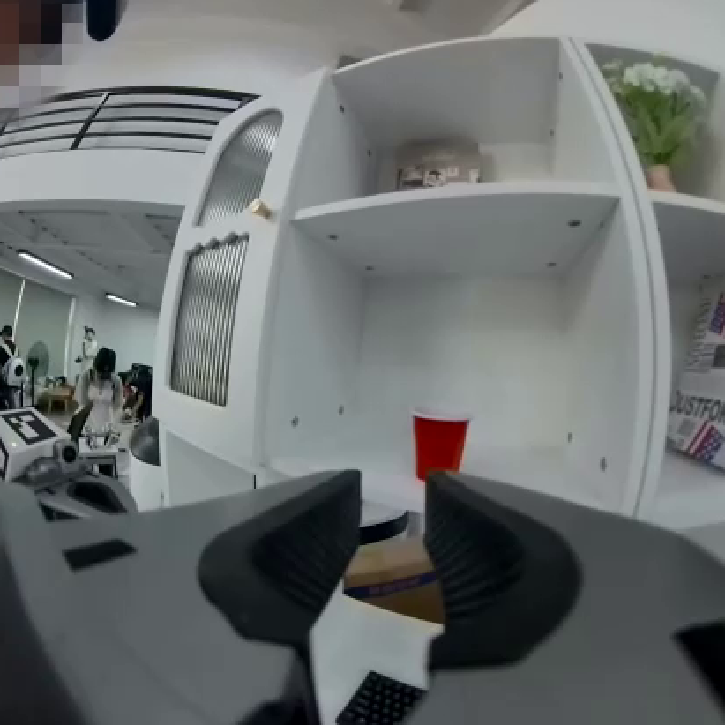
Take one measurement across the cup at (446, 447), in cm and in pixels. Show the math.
Physical size ≈ 5.3 cm
Endpoints: (415, 447), (464, 447)
Size in the image = 464 - 415 = 49 px
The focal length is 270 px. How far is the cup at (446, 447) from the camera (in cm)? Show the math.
Depth = focal length × physical size / size in the image = 270 × 5.3 / 49 = 29.2 cm
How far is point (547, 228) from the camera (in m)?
0.288
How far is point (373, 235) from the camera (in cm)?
35.9
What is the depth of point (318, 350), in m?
0.408
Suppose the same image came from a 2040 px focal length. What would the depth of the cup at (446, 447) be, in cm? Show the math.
Depth = focal length × physical size / size in the image = 2040 × 5.3 / 49 = 220.7 cm
